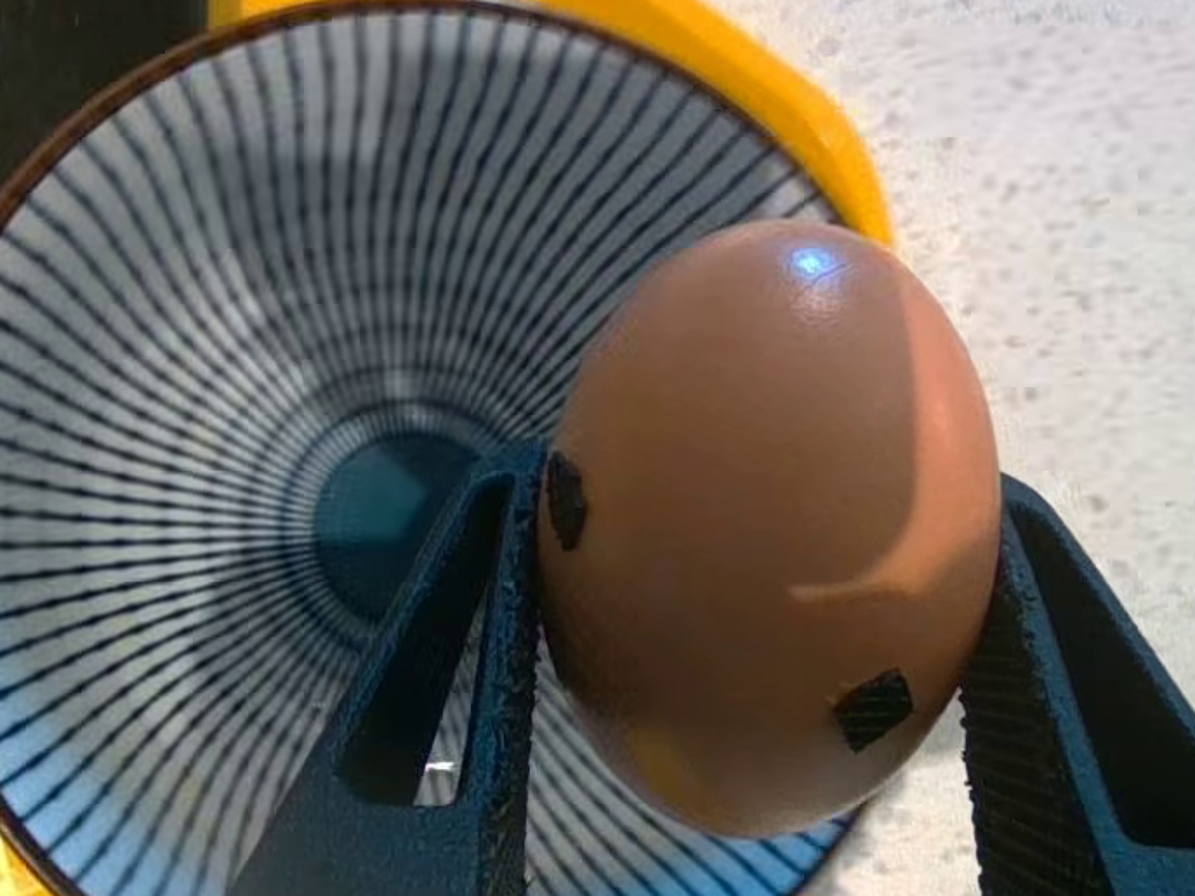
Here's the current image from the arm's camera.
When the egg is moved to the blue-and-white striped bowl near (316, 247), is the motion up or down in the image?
up
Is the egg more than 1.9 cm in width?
yes
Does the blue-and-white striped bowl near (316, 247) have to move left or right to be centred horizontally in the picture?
right
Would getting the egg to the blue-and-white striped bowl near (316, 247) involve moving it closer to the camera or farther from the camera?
farther
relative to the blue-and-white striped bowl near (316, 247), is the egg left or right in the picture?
right
